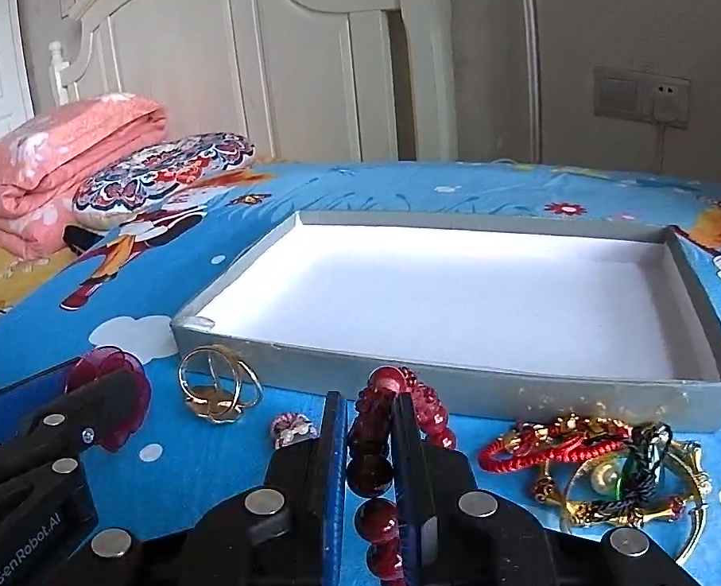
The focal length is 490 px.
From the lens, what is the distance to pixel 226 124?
1141mm

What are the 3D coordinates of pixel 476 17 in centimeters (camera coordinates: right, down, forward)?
(21.0, -49.9, 77.3)

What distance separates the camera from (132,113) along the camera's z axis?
114.4 centimetres

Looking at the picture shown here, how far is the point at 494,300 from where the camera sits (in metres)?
0.296

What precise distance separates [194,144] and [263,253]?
657 mm

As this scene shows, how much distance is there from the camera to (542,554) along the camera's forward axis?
0.058 meters

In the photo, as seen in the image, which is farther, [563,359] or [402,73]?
[402,73]

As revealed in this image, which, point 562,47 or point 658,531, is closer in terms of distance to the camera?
point 658,531

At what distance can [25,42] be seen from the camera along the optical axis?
63.33 inches

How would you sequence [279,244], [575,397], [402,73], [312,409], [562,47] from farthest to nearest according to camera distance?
[402,73] > [562,47] > [279,244] > [312,409] > [575,397]

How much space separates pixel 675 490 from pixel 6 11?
8.342 feet

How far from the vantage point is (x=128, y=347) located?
301 mm

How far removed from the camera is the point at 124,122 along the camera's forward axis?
1.123 m

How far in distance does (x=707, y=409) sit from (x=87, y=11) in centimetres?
177.5

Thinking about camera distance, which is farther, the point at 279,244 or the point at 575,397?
the point at 279,244

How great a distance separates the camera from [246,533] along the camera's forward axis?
6.5 cm

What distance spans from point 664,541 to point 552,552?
0.427 feet

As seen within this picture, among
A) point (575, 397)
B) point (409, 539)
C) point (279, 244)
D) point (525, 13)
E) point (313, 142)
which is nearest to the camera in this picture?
point (409, 539)

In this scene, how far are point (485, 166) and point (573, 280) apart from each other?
27.5 centimetres

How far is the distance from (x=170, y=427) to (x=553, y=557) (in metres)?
0.214

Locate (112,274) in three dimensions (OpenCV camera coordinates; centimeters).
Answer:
(-22.6, -1.6, 40.8)

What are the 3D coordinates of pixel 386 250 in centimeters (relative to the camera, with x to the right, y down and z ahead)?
(1.9, -3.1, 36.4)

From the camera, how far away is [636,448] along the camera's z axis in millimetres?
155
